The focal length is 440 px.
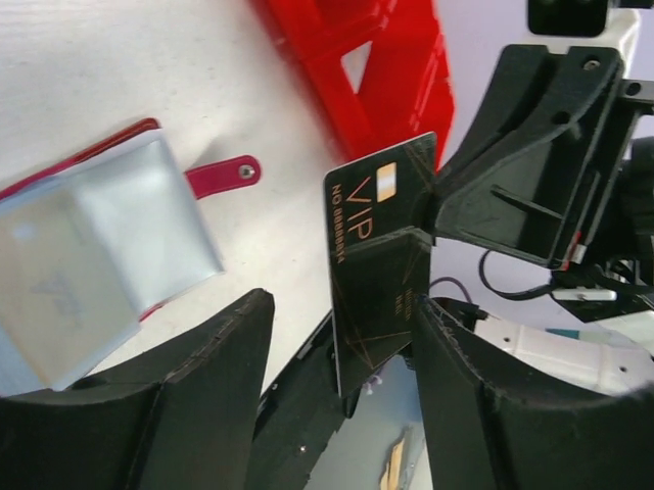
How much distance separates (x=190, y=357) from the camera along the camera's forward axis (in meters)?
0.09

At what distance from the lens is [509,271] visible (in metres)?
0.78

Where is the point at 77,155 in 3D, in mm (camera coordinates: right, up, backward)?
(-129, 46, -237)

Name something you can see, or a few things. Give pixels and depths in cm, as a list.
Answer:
- tan card (46, 291): 23.0 cm
- black credit card (378, 255): 14.7 cm

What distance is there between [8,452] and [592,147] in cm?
22.0

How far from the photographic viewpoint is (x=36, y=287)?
0.23 m

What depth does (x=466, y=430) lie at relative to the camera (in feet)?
0.22

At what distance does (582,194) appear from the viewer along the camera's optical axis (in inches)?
7.66

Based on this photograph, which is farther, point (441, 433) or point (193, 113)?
point (193, 113)

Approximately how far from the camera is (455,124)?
70.1cm

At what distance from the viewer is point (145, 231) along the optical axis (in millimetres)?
277

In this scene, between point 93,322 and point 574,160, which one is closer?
point 574,160

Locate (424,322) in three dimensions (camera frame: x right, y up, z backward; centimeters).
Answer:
(2.5, -2.0, -11.1)

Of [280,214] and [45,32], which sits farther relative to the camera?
[280,214]

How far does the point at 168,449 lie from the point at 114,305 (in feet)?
0.71

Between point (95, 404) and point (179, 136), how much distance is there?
26.9 centimetres

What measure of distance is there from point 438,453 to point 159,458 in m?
0.05

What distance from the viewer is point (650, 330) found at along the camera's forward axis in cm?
32.4
